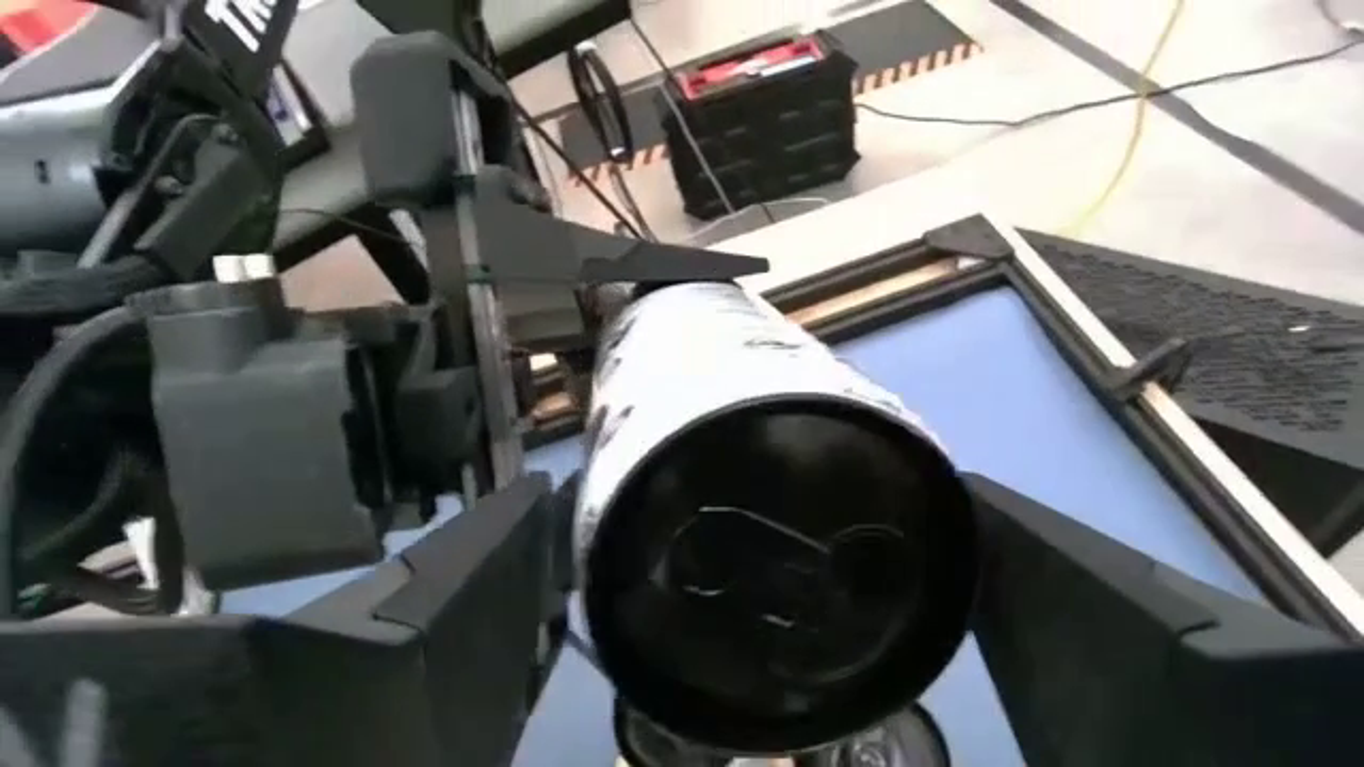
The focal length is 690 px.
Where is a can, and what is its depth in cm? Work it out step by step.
Location: (774, 520)
Opposite edges: (574, 519), (972, 519)
Size in pixels = 972 - 574 = 398 px
Physical size: about 5.4 cm
Depth = focal length * physical size / size in pixels = 690 * 5.4 / 398 = 9.4 cm
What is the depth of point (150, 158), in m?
0.19
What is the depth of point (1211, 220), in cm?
171.4
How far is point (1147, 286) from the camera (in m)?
0.91
